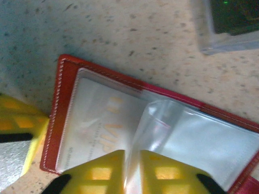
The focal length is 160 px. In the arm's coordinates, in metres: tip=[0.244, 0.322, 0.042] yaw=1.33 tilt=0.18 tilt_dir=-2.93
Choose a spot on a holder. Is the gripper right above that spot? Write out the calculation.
Holder: at (65, 117)
Where the gripper would land: (135, 136)
Gap right in the picture ≈ -0.053 m
Gap up in the picture ≈ 0.012 m
Picture right, in the arm's axes = (cos(yaw), sin(yaw)) = (cos(1.33), sin(1.33)) = (0.238, 0.971)
Picture up, in the arm's axes = (-sin(yaw), cos(yaw)) = (-0.971, 0.238)
Move = gap right × picture right + gap up × picture up = -0.053 × (0.238, 0.971) + 0.012 × (-0.971, 0.238) = (-0.024, -0.049) m
Goal = tip + move = (0.244, 0.322) + (-0.024, -0.049) = (0.220, 0.273) m
Length of the move = √((-0.024)² + (-0.049)²) = 0.055 m
Lined up (within 0.02 m)? 0.055 ≥ 0.02, so no
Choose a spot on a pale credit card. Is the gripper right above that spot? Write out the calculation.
Pale credit card: at (101, 122)
Where the gripper would land: (135, 136)
Gap right in the picture ≈ -0.025 m
Gap up in the picture ≈ 0.008 m
Picture right, in the arm's axes = (cos(yaw), sin(yaw)) = (cos(1.33), sin(1.33)) = (0.238, 0.971)
Picture up, in the arm's axes = (-sin(yaw), cos(yaw)) = (-0.971, 0.238)
Move = gap right × picture right + gap up × picture up = -0.025 × (0.238, 0.971) + 0.008 × (-0.971, 0.238) = (-0.014, -0.022) m
Goal = tip + move = (0.244, 0.322) + (-0.014, -0.022) = (0.230, 0.300) m
Length of the move = √((-0.014)² + (-0.022)²) = 0.026 m
Lined up (within 0.02 m)? 0.026 ≥ 0.02, so no
